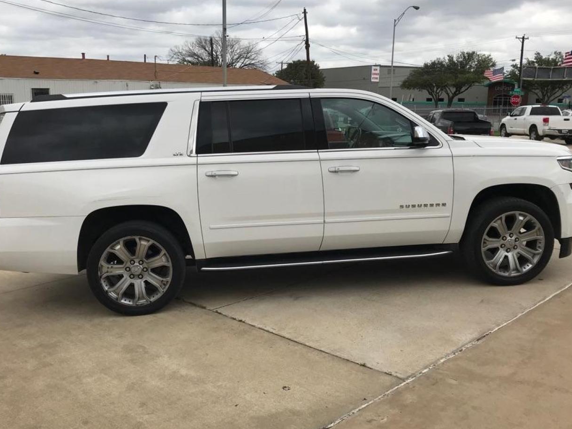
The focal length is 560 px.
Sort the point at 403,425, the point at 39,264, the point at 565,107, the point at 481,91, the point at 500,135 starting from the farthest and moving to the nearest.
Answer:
the point at 481,91, the point at 565,107, the point at 500,135, the point at 39,264, the point at 403,425

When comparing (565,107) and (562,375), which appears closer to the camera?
(562,375)

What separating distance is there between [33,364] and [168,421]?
133cm

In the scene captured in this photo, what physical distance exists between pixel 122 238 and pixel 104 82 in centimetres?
3738

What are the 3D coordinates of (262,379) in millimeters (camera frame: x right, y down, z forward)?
(-150, 1060, 3602)

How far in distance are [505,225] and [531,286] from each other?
66 centimetres

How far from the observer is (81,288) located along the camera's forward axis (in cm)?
564

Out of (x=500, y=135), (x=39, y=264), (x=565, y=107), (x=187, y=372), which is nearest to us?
(x=187, y=372)

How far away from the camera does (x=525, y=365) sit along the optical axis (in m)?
3.70

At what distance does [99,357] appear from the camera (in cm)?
396

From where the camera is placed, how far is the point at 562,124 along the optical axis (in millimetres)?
25001

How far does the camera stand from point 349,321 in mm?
4531

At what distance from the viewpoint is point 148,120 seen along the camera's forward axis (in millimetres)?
4693

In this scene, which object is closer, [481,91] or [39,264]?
[39,264]

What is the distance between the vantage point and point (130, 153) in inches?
182

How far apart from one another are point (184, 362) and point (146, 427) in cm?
80

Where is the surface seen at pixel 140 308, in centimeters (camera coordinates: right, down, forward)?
(-124, 80, 473)

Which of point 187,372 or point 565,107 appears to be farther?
point 565,107

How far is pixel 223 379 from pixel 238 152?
196 centimetres

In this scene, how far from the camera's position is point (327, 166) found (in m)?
4.81

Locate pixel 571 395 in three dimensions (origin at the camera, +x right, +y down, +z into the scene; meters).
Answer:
(1.68, 1.07, 3.33)

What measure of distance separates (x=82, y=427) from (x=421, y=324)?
102 inches

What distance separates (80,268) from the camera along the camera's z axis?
476cm
